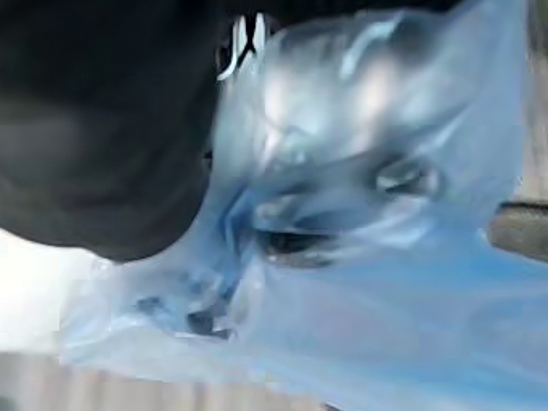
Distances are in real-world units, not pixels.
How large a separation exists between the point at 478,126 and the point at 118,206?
0.074 meters

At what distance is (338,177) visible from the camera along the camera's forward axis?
10.9cm

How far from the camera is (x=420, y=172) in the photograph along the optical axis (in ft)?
0.362

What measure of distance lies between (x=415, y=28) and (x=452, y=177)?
0.036 meters

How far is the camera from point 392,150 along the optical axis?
10.7 cm

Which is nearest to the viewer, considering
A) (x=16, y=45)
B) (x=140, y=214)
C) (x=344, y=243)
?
(x=16, y=45)

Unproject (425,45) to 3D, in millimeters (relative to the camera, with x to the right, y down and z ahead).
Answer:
(25, -26, 95)

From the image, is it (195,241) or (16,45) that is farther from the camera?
(195,241)

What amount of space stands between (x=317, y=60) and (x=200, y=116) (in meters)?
0.029

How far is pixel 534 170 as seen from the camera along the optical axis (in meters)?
0.563

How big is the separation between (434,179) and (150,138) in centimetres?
6.5

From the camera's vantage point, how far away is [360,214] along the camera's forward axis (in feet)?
0.370

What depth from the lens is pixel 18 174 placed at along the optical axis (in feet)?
0.208

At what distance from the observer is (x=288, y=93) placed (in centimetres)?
10.0

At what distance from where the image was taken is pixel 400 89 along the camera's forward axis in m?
0.099

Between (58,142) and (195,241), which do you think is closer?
(58,142)

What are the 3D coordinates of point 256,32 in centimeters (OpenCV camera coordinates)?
(-0.3, -2.9, 9.1)

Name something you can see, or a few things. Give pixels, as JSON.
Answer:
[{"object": "bag", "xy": [423, 334]}]
